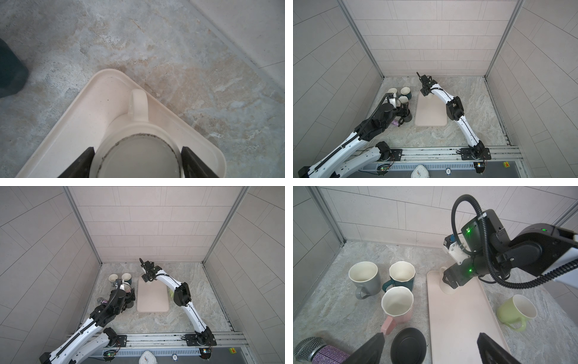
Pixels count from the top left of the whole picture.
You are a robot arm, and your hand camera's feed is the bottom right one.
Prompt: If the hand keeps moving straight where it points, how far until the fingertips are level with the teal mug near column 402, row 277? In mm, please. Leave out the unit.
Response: 279

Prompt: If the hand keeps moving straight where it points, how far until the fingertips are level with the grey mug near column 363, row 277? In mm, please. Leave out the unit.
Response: 263

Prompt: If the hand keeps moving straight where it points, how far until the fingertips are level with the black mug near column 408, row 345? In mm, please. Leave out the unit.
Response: 130

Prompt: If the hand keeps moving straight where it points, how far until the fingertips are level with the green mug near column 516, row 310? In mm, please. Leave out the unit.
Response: 191

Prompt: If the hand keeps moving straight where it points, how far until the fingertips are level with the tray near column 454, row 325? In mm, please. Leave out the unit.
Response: 197

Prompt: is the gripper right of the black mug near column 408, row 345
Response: yes

